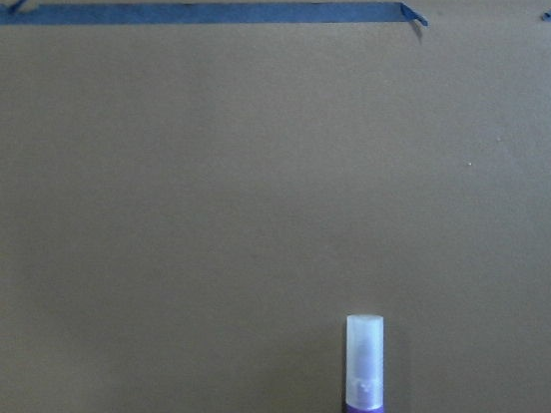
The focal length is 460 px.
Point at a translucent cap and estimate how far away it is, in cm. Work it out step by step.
Location: (364, 328)
Edge pixels: (346, 362), (382, 362)
Span in pixels = 382 - 346 = 36 px
Actual span ≈ 1.5 cm
Depth = focal length × actual span / span in pixels = 460 × 1.5 / 36 = 19.2 cm
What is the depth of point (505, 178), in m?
0.221
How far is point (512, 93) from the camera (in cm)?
22.6
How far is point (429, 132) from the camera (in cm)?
22.0
